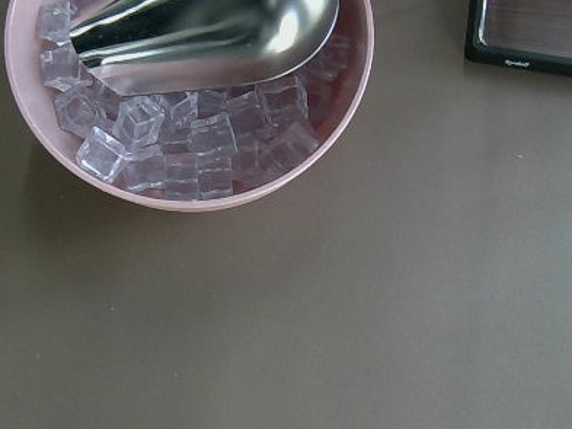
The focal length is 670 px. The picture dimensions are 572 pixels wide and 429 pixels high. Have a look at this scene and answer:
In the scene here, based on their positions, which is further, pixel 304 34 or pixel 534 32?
pixel 534 32

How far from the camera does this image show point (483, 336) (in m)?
0.43

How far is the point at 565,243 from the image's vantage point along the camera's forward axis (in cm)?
44.6

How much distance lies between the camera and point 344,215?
0.44 metres

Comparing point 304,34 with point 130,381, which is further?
point 130,381

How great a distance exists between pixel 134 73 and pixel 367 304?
0.654 ft

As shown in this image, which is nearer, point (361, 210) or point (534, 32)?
point (361, 210)

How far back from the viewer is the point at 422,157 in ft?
1.49

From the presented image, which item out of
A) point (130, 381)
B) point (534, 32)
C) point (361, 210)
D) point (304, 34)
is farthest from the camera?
point (534, 32)

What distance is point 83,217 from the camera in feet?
1.41

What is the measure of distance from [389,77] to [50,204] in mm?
242

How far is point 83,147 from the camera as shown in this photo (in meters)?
0.37

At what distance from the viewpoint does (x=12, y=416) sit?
396 mm

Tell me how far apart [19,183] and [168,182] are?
4.65 inches

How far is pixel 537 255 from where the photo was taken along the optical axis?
0.44 m

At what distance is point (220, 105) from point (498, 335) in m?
0.22

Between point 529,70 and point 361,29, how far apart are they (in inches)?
6.17

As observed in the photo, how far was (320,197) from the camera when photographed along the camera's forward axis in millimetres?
443

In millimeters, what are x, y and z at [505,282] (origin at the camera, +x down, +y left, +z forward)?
(44, -139, 437)

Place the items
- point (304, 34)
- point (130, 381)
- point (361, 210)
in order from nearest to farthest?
1. point (304, 34)
2. point (130, 381)
3. point (361, 210)

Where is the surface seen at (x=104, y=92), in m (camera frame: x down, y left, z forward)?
(-0.070, 0.104, 0.381)

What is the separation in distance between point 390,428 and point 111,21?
0.946 feet

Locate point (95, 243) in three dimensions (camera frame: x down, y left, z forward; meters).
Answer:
(0.019, 0.123, 0.426)
